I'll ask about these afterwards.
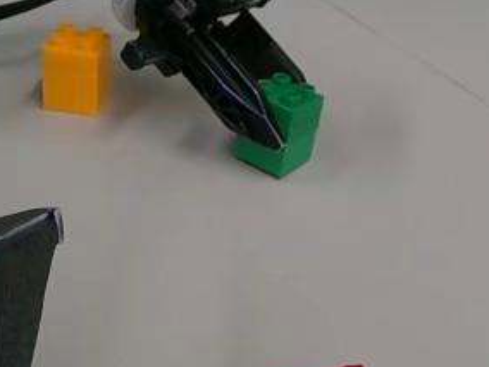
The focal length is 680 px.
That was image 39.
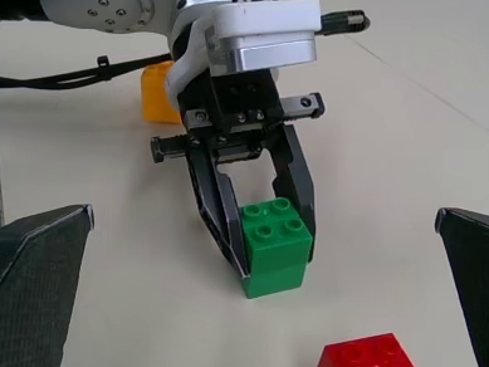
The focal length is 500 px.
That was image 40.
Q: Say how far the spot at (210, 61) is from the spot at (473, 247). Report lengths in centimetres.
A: 15.5
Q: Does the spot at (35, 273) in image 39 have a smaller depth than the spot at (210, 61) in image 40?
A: Yep.
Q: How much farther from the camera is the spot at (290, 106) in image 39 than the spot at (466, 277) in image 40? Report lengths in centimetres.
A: 23.9
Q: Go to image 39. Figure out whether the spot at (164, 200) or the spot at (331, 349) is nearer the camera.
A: spot at (331, 349)
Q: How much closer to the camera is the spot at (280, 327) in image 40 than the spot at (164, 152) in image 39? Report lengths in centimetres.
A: 11.1
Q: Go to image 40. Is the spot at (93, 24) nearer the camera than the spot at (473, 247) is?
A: Nope.
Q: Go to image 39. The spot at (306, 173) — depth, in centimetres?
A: 34.9
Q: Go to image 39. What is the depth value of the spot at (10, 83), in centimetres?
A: 38.6
